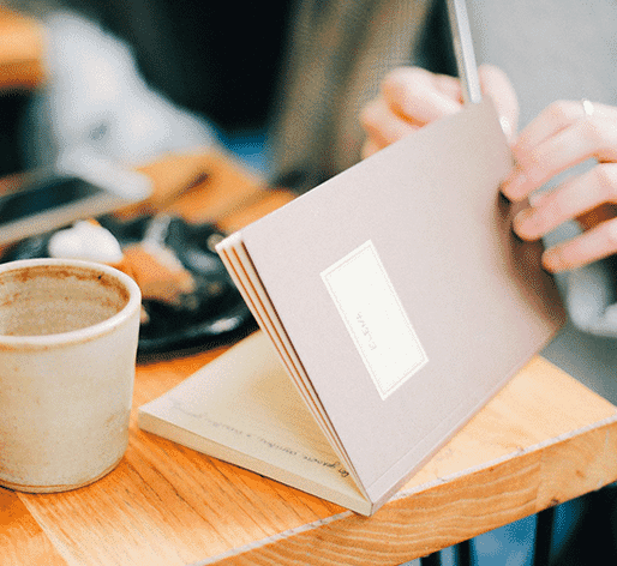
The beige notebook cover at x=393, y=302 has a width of 14.4 cm.
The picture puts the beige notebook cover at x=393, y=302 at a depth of 44.5 cm.
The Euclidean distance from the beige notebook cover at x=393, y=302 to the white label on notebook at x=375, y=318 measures 1.7 cm.
